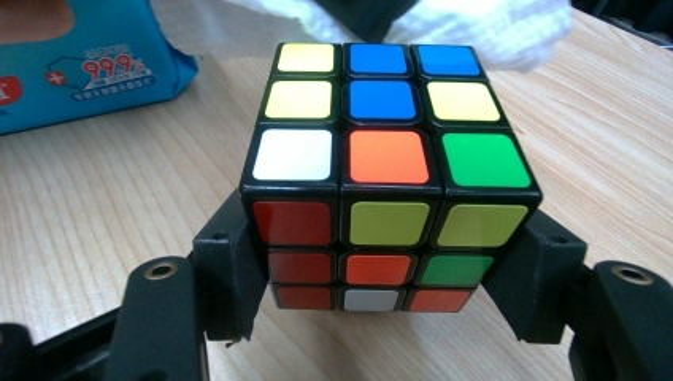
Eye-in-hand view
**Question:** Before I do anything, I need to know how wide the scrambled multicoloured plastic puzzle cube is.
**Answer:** Roughly 0.048 m.

